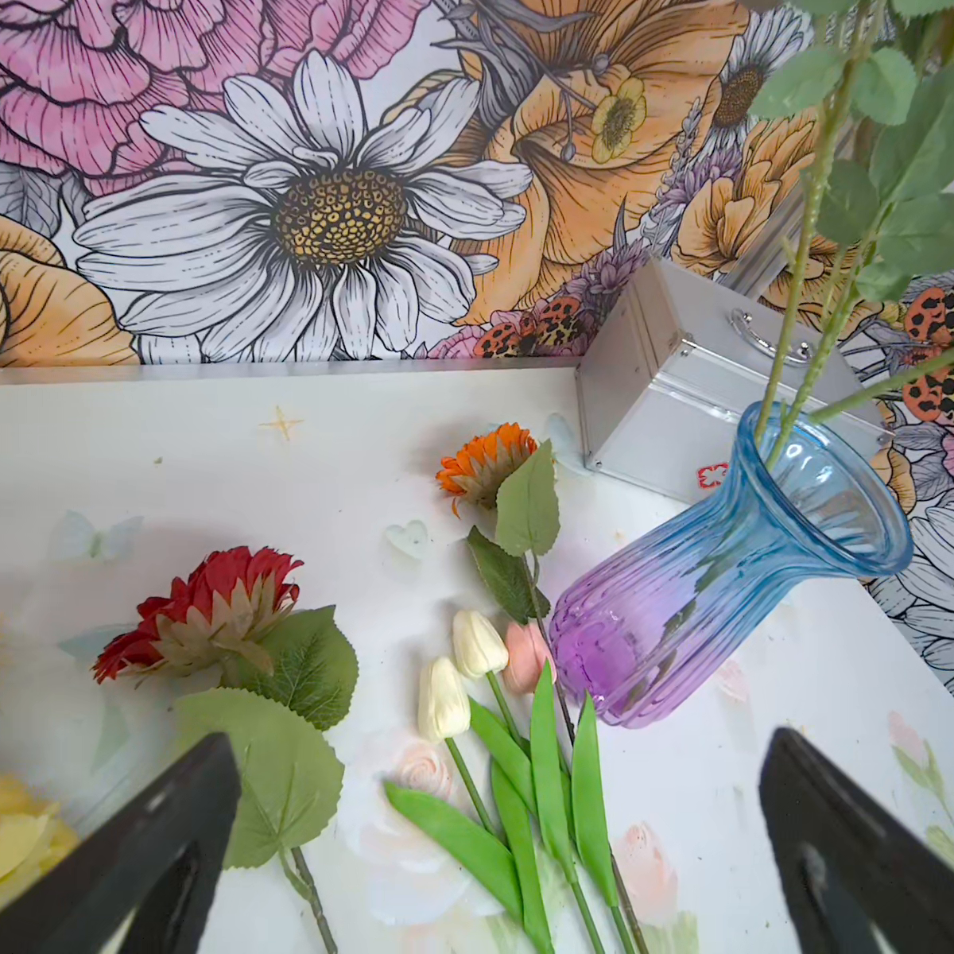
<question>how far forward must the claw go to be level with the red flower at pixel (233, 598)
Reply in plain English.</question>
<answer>That'd be 0.149 m.</answer>
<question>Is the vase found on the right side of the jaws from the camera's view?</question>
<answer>Yes.</answer>
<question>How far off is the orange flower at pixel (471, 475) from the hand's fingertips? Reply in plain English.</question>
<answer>About 0.325 m from the orange flower at pixel (471, 475).</answer>
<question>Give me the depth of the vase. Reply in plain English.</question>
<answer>Close to 0.333 m.</answer>
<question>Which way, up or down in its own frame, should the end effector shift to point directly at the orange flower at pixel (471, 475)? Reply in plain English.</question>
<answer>In the gripper frame, the vertical direction toward the orange flower at pixel (471, 475) is down.</answer>
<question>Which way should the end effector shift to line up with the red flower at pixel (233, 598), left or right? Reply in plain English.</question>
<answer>Should be left.</answer>
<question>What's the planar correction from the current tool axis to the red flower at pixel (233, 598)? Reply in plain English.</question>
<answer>To line the gripper up with the red flower at pixel (233, 598) in its own frame, it should move 0.137 m left and 0.090 m down.</answer>
